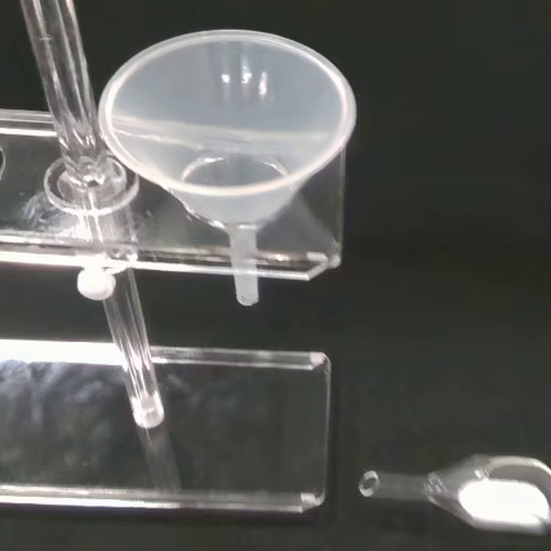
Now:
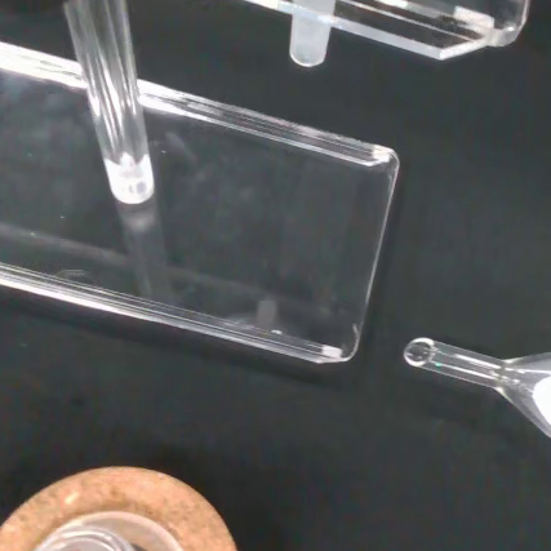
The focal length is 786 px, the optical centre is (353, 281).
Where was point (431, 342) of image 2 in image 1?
[376, 474]
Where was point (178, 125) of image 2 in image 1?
[174, 369]
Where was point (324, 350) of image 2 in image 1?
[302, 500]
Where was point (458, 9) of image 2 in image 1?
[308, 253]
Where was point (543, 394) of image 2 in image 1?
[464, 495]
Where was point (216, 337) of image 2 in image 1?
[224, 509]
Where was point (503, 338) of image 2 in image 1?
[429, 465]
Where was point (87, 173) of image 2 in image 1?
[115, 414]
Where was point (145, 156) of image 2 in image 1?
[156, 393]
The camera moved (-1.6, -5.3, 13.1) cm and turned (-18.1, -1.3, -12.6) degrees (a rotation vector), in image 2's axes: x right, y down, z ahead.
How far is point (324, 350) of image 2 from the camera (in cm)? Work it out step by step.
Match in image 1: (302, 500)
Lens distortion: small
Without the rotation = (302, 500) rotated by (18.1, 1.3, 12.6) degrees = (303, 234)
Parallax in y = 234 - 350 = -116 px
Pixels from centre = 234 - 281 = -47 px
Depth = (focal length * move down - pixels from centre * move ahead) / parallax = (786 * (-5.3) - (-47) * 13.1) / (-116) = (-4165.8 - (-615.7)) / (-116) = -3550.1 / (-116) = 30.6 cm
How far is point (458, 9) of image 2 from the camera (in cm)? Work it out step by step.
Match in image 1: (308, 253)
Lens distortion: small
Without the rotation = (308, 253) rotated by (18.1, 1.3, 12.6) degrees = (360, -13)
Parallax in x = 360 - 458 = -98 px
Pixels from centre = 360 - 353 = 7 px
Depth = (focal length * move right - pixels from centre * move ahead) / parallax = (786 * (-1.6) - 7 * 13.1) / (-98) = (-1257.6 - 91.7) / (-98) = -1349.3 / (-98) = 13.8 cm
